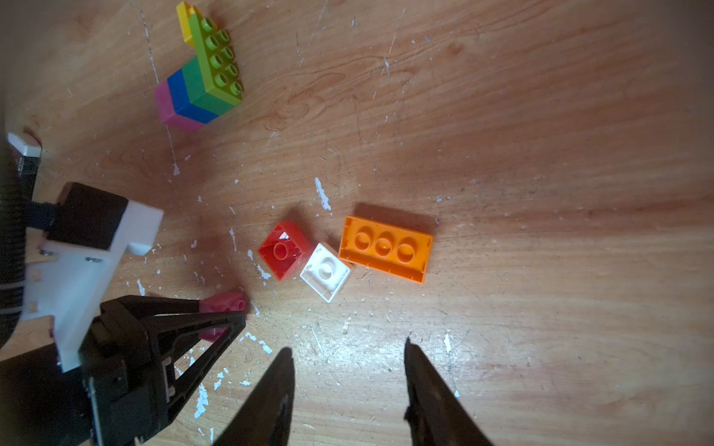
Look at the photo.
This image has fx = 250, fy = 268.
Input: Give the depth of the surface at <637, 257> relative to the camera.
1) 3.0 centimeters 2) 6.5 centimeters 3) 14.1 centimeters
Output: 3)
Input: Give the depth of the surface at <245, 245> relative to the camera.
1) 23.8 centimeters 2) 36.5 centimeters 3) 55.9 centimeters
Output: 1)
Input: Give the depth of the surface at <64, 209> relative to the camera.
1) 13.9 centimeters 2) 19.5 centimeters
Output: 1)
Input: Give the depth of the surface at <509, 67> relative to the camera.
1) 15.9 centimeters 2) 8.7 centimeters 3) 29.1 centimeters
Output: 1)
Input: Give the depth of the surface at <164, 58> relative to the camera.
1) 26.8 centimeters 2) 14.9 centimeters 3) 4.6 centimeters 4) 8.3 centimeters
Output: 1)
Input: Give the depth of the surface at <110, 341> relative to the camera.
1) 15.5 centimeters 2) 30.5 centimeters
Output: 1)
